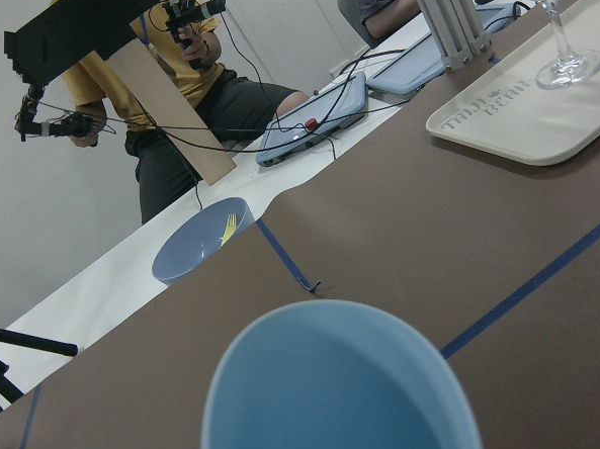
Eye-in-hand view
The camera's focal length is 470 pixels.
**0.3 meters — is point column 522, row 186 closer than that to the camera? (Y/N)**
N

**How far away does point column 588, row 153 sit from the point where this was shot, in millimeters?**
I'd estimate 424 millimeters.

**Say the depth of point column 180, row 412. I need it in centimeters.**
Approximately 46.0 centimeters.

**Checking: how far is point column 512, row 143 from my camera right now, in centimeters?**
Roughly 49.4 centimeters.

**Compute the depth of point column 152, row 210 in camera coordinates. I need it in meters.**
Estimated at 1.408 meters.

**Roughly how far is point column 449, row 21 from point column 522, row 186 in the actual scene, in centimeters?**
Looks like 33.9 centimeters.

